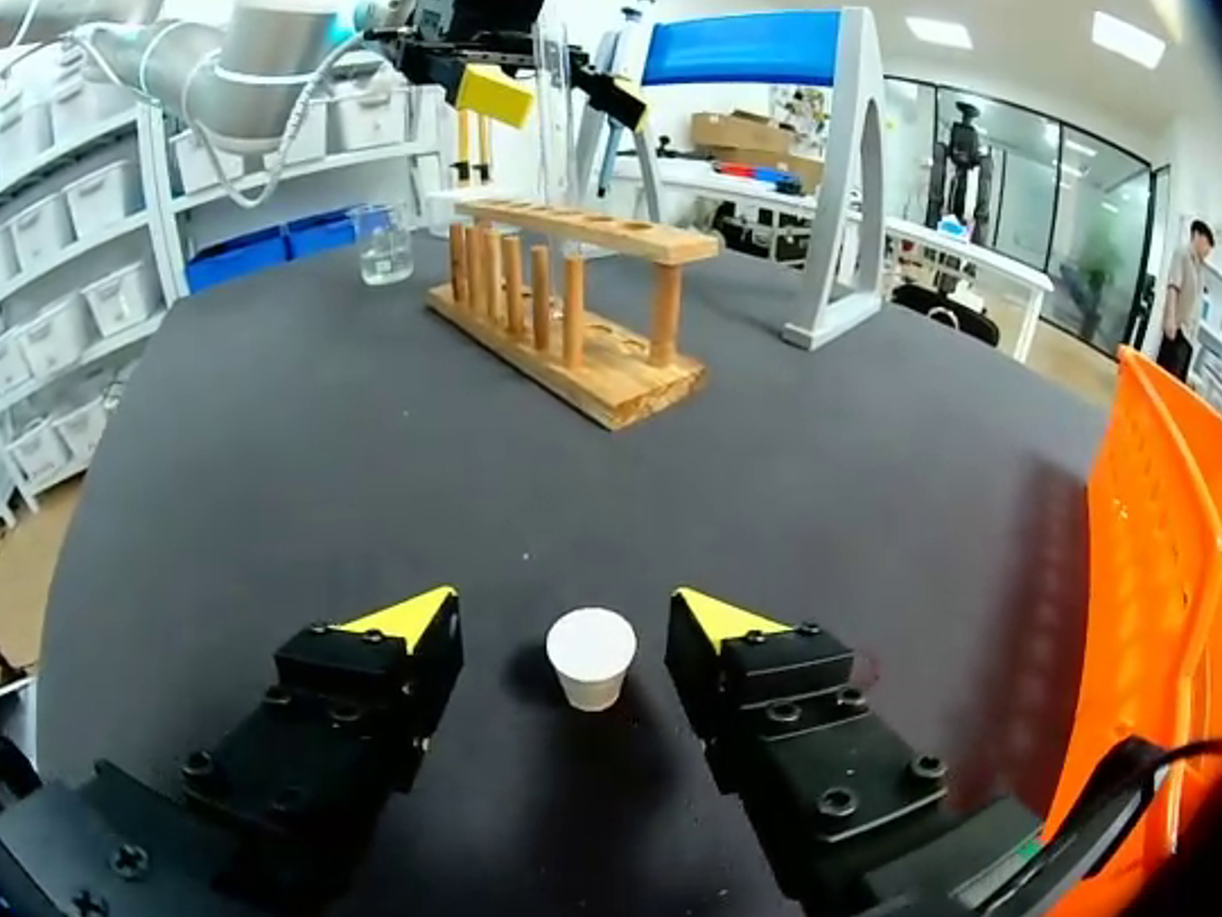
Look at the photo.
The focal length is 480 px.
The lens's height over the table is 5.1 inches.
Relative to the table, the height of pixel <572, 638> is 1.0 inches.
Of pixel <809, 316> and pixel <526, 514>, pixel <809, 316> is higher.
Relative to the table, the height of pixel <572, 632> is 1.0 inches.
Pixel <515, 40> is 8.2 inches above the table.
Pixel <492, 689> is 0.0 inches above the table.
